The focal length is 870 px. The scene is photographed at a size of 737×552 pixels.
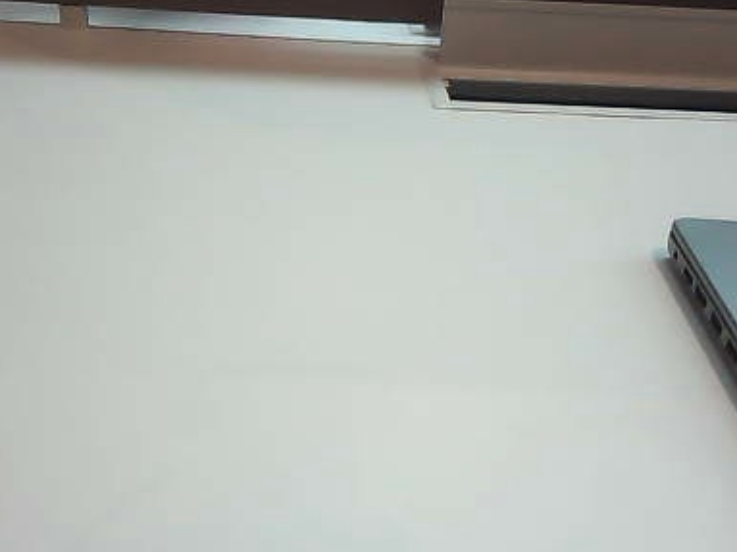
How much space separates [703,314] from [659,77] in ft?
1.20

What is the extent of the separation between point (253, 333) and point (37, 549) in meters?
0.14

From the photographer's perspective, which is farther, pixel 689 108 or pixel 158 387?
pixel 689 108

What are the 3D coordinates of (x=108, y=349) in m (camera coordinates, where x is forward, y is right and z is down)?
(0.371, -0.111, 0.031)

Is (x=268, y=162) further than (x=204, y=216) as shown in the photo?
Yes

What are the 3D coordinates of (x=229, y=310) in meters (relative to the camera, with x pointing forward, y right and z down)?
(0.402, -0.064, 0.016)

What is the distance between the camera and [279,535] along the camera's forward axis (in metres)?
0.29

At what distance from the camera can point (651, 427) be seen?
1.161 feet

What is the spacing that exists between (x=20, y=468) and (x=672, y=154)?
1.510 feet

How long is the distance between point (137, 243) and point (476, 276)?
0.17 meters

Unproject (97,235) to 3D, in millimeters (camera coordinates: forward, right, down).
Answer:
(450, -141, -21)

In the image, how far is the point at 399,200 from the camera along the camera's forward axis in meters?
0.51

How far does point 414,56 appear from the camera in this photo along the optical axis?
74.1 cm

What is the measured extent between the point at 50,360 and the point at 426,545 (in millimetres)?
174

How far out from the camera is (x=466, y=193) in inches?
20.59

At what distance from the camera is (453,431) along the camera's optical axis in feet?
1.12

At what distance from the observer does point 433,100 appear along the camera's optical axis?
0.65 meters

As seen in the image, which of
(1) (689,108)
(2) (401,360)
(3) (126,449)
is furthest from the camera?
(1) (689,108)

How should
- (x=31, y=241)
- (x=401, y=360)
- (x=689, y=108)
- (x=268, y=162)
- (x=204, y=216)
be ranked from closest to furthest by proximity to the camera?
(x=401, y=360) < (x=31, y=241) < (x=204, y=216) < (x=268, y=162) < (x=689, y=108)

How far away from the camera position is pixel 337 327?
1.299 ft

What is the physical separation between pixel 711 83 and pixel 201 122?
0.42 metres

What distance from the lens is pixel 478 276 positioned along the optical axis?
0.44 m

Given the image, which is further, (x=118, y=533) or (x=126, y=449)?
(x=126, y=449)
